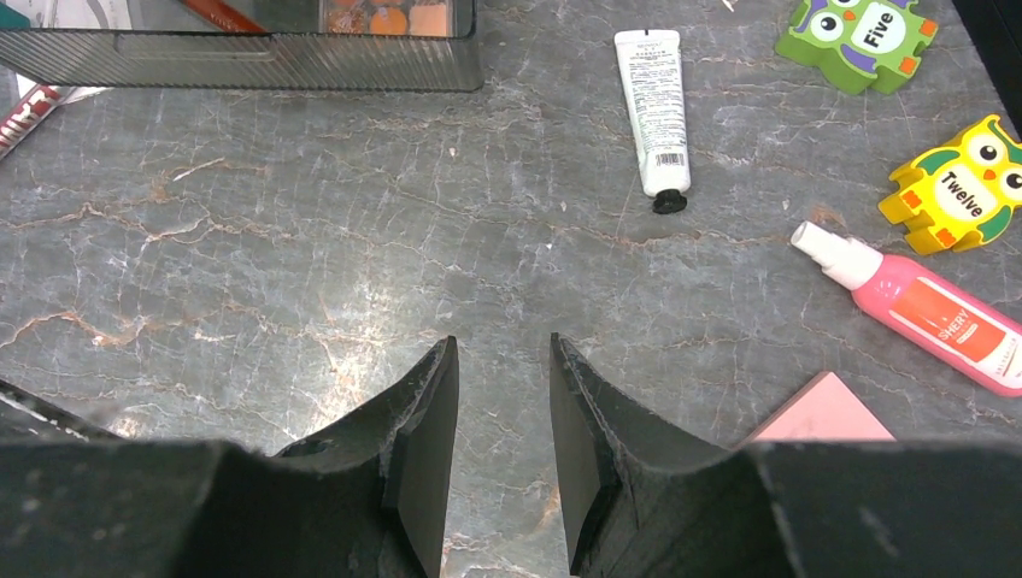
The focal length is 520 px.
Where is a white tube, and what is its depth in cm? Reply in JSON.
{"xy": [651, 108], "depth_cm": 28.4}
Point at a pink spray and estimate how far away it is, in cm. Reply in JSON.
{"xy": [928, 307], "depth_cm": 24.5}
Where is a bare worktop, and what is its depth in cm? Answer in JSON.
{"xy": [301, 241], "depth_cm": 30.2}
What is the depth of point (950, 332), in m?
0.244
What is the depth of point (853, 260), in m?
0.255
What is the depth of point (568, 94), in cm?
30.5
